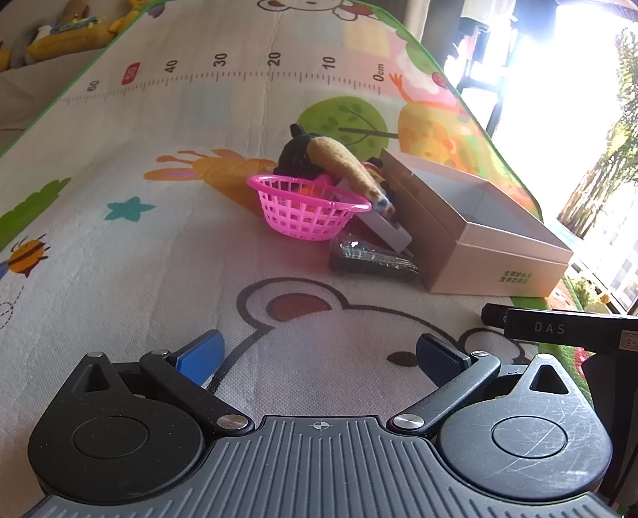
Is the point at [143, 105] more distant from the camera than 80 cm? (Y/N) Answer: N
Which is the more faraway one, the point at [288, 346] or the point at [150, 415]? Answer: The point at [288, 346]
distance the point at [193, 159] and the point at [377, 281] Answer: 27.3 cm
